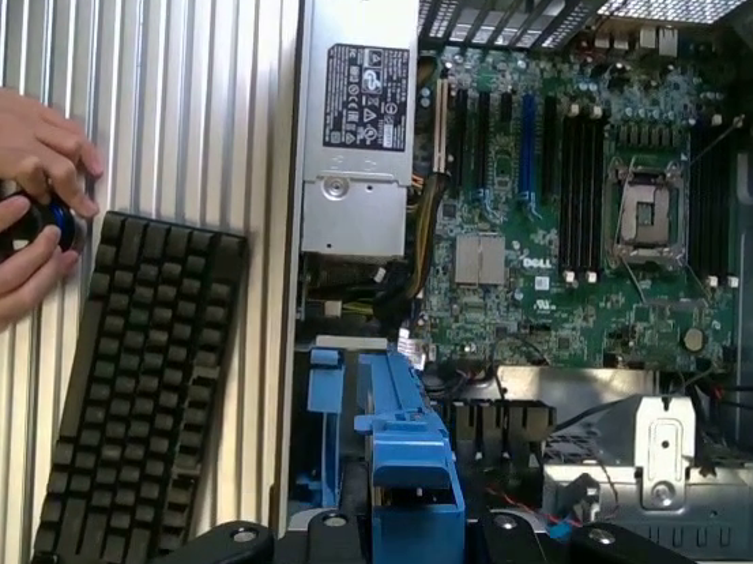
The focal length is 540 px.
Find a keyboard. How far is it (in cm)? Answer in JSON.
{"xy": [140, 395], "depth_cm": 44.4}
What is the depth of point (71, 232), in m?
0.458
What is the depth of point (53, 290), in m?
0.474
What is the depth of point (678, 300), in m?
0.491
